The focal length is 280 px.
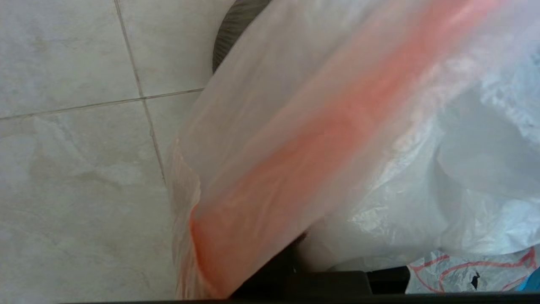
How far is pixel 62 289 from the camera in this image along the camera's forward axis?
372 millimetres

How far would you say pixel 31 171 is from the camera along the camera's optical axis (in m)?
0.304

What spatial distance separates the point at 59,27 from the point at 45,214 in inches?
8.48

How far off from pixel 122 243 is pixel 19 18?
0.280m

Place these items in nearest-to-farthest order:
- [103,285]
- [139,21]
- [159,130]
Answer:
[139,21]
[159,130]
[103,285]

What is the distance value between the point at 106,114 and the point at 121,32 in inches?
3.54

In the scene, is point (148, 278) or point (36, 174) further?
point (148, 278)

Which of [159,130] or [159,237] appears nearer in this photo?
[159,130]

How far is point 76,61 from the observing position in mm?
280

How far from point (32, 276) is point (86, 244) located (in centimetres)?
7.4

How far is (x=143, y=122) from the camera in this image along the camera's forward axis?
0.326 meters

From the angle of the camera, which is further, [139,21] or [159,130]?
[159,130]

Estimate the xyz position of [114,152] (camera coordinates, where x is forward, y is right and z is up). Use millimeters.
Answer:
(327, -186, 0)

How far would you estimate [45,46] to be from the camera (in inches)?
10.51

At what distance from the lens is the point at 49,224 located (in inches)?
13.11

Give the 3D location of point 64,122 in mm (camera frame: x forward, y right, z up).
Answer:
(297, -223, 32)

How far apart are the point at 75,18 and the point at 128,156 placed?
0.499 feet

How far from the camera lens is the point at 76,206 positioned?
13.24 inches

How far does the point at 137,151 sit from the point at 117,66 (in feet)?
0.329

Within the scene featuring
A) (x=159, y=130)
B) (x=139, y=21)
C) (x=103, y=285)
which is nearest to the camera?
(x=139, y=21)

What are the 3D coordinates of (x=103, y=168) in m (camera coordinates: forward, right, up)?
(0.330, -0.201, -0.020)

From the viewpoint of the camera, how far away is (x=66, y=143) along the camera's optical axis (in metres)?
0.305

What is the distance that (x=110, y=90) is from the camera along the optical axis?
30.0 cm
